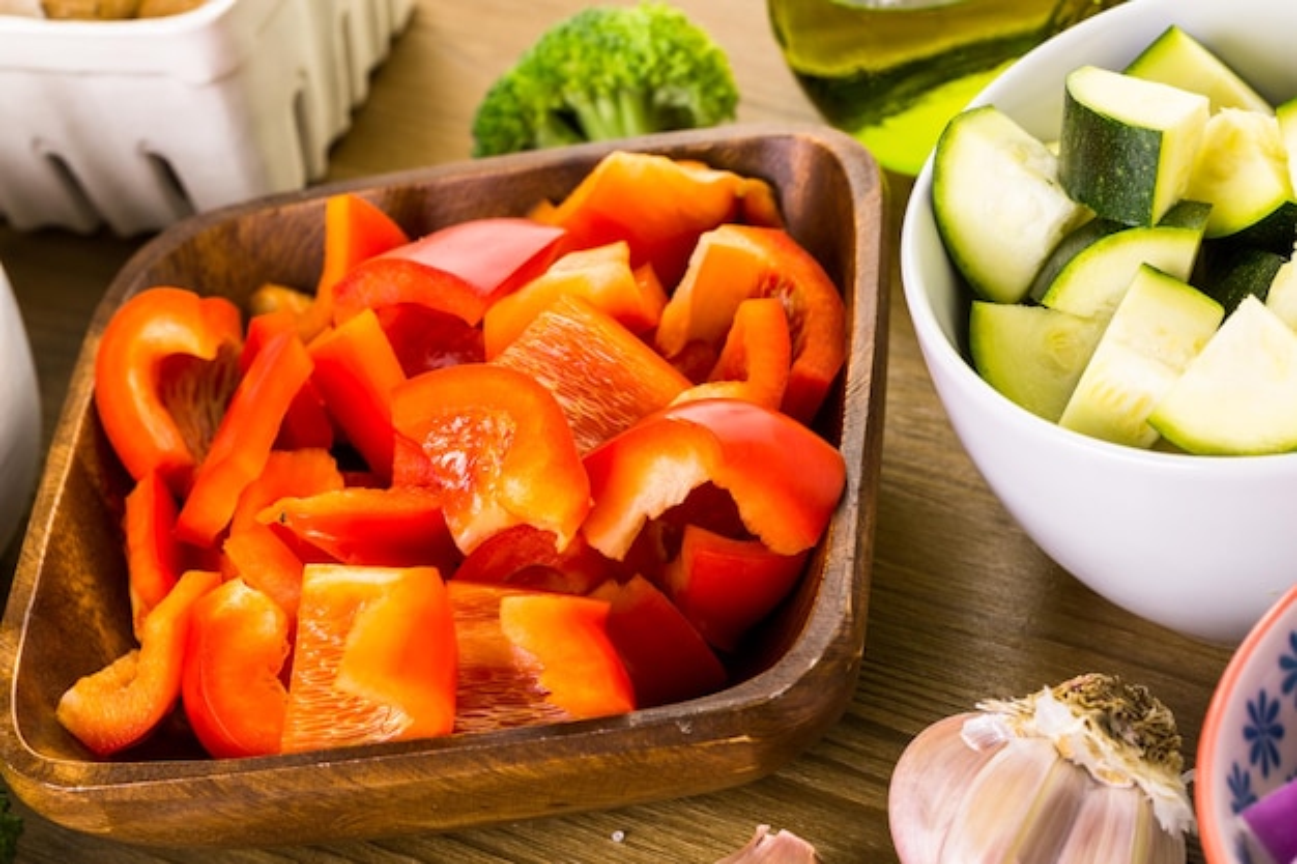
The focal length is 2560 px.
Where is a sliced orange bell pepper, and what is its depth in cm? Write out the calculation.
Pixel: (722, 458)
Edge pixels: (589, 475), (844, 471)
Apparent size = √((844 − 589)² + (475 − 471)²) = 255 px
Real size ≈ 5.2 cm
Distance from the camera = focal length × real size / apparent size = 2560 × 5.2 / 255 = 52.2 cm
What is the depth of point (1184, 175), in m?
0.52
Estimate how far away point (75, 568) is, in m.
0.55
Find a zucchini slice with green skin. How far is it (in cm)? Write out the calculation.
Pixel: (997, 202)
Edge pixels: (978, 108), (1018, 301)
Apparent size = √((1018 − 978)² + (301 − 108)²) = 197 px
Real size ≈ 4.1 cm
Distance from the camera = focal length × real size / apparent size = 2560 × 4.1 / 197 = 53.3 cm
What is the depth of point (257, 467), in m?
0.56
